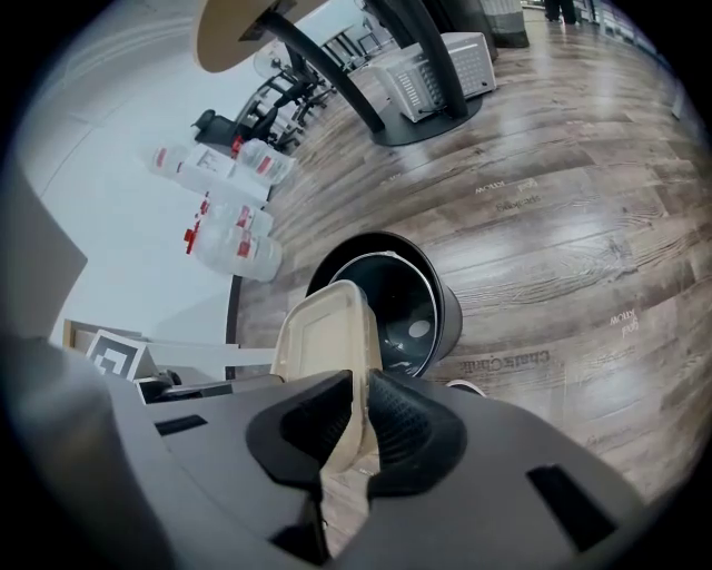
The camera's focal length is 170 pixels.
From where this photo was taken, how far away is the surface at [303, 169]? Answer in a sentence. The distance between the lens and the surface at [303, 169] is 1160mm.
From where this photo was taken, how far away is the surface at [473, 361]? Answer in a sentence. The distance between the lens and the surface at [473, 361] is 330mm.
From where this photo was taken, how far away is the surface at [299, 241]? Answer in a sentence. The distance between the lens and the surface at [299, 241] is 882mm.
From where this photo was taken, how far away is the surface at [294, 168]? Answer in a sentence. The distance between the lens and the surface at [294, 168] is 1303mm.
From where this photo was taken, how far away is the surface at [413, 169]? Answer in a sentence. The distance between the lens and the surface at [413, 169] is 533mm.
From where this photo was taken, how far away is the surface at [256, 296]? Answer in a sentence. The distance between the lens and the surface at [256, 296] is 1114mm.
